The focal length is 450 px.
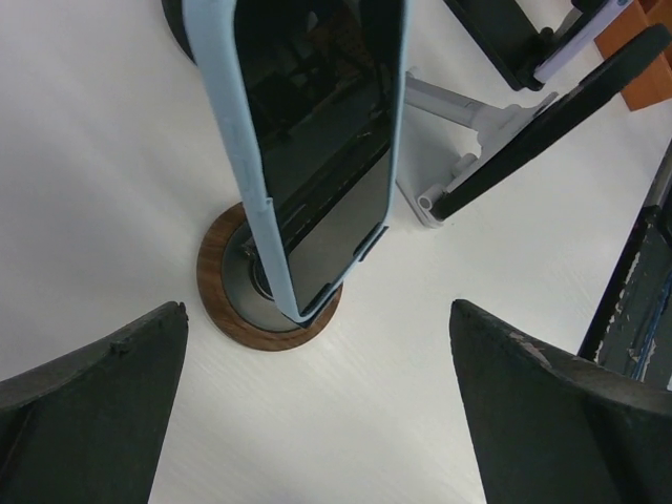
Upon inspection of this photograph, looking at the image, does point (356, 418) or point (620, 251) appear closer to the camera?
point (356, 418)

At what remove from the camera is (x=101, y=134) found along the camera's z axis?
237mm

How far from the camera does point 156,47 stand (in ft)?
0.847

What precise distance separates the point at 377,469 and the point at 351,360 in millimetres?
74

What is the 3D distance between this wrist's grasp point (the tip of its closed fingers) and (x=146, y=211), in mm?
142

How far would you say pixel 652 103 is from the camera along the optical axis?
19.96 inches

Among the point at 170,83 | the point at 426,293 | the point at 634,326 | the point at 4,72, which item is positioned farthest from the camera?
the point at 634,326

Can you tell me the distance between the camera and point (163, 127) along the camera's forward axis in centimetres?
25.5

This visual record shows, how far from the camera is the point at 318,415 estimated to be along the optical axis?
281 millimetres

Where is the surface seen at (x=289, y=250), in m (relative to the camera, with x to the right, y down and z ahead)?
(-0.016, 0.000, 0.152)

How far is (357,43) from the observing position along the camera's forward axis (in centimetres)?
12.9

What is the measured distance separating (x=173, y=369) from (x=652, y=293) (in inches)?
21.01

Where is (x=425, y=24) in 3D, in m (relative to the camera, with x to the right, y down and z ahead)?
(0.073, -0.186, 0.373)

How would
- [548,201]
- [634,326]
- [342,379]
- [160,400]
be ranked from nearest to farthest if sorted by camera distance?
[160,400] → [342,379] → [548,201] → [634,326]

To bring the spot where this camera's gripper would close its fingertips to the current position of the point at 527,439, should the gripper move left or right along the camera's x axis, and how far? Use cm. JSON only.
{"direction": "right", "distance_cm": 4.6}

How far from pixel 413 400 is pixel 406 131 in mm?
197

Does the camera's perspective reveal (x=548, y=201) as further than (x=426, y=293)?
Yes

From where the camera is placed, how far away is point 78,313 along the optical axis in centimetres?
22.1

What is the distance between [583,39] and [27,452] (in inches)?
16.70

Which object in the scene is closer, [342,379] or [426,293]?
[342,379]

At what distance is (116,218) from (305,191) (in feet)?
0.465

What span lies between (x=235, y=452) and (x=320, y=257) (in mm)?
142

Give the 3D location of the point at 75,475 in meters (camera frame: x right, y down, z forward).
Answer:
(-0.047, 0.040, 0.079)

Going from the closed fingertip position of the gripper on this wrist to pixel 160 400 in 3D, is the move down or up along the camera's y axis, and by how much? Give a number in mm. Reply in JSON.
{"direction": "down", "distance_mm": 22}

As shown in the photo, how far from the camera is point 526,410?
93 mm

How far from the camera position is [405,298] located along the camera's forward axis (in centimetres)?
32.7

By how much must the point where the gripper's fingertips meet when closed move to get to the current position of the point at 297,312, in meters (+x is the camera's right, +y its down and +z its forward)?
(-0.009, 0.006, 0.038)
